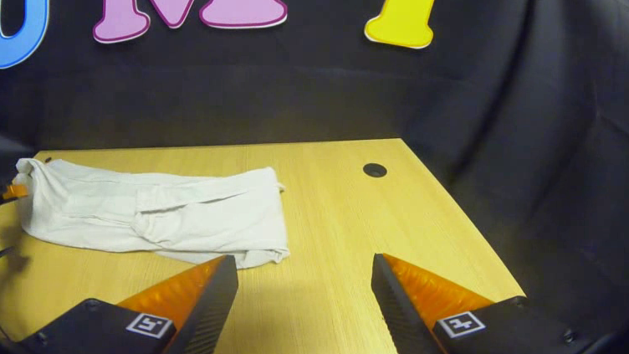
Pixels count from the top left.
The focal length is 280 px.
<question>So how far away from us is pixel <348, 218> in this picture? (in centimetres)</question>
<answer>49 centimetres</answer>
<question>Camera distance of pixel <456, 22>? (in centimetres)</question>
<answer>44 centimetres</answer>
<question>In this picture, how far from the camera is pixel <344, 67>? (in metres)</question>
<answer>0.50 metres</answer>
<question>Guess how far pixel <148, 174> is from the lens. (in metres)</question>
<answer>0.52 metres</answer>
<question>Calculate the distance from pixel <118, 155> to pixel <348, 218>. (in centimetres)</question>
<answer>60 centimetres</answer>
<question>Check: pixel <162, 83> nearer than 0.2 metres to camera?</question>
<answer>No</answer>
